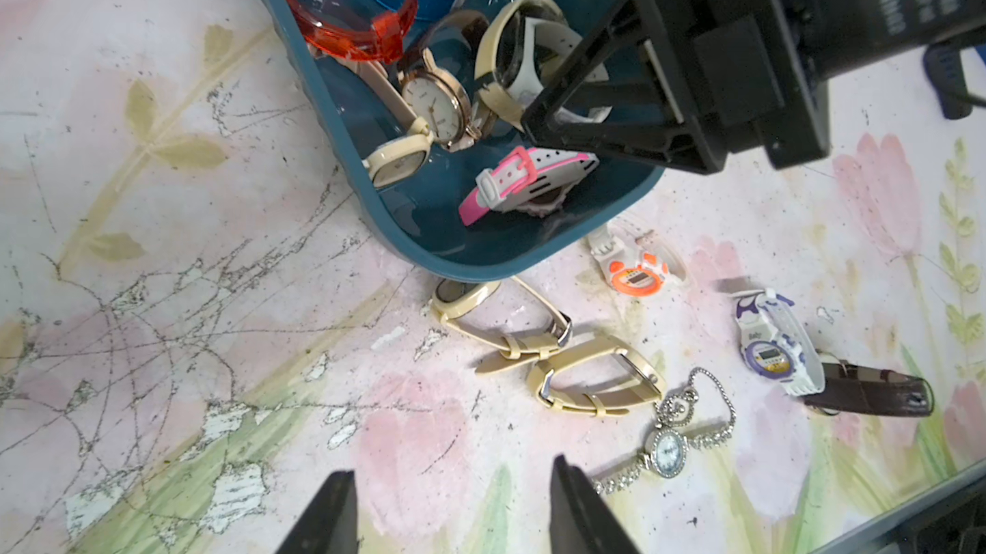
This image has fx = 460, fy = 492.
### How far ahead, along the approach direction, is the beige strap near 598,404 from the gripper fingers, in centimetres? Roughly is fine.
About 12 cm.

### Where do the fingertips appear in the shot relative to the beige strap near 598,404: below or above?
Below.

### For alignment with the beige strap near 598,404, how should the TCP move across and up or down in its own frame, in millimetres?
77 mm right, 98 mm down.

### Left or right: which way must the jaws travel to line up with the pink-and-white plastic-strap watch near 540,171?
Right.

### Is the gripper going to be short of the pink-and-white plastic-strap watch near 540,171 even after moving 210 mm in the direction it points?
No.

